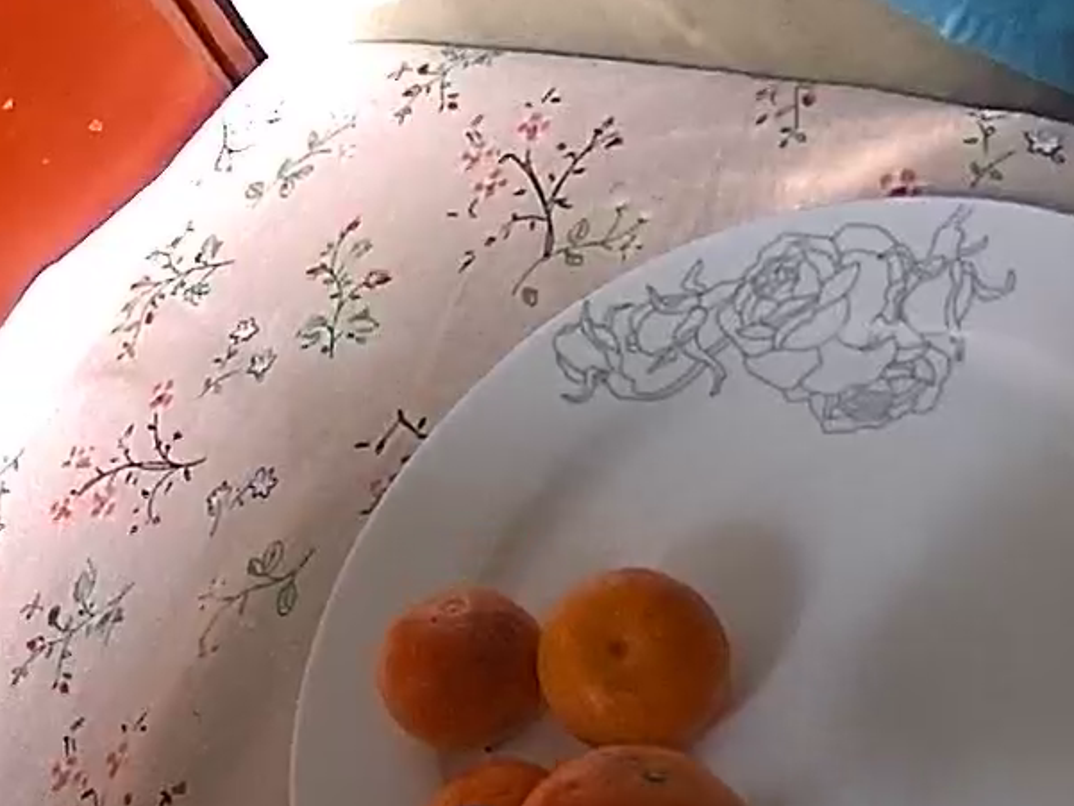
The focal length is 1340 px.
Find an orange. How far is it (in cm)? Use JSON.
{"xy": [637, 654], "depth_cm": 22.2}
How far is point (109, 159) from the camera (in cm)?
45.1
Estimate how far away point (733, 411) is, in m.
0.28
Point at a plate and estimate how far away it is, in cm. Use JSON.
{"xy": [1044, 558], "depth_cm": 22.7}
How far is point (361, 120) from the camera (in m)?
0.41
